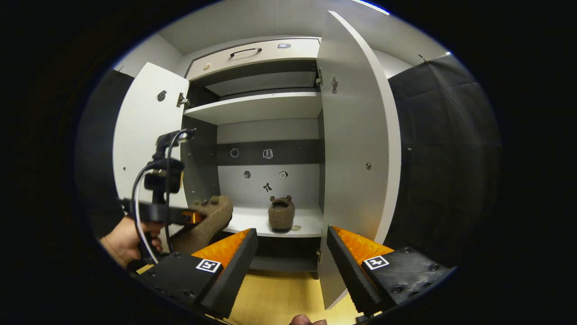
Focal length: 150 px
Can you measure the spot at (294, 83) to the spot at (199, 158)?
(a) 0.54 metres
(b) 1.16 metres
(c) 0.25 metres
a
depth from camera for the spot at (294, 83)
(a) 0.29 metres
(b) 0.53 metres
b
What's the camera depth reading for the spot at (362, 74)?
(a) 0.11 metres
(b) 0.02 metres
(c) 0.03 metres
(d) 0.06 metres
a
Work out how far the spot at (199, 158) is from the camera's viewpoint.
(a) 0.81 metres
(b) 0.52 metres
b
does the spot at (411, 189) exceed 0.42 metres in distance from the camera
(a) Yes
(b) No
a
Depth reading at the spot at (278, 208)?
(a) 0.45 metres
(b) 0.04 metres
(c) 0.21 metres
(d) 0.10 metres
a
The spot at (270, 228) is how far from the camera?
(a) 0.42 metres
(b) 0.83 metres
a
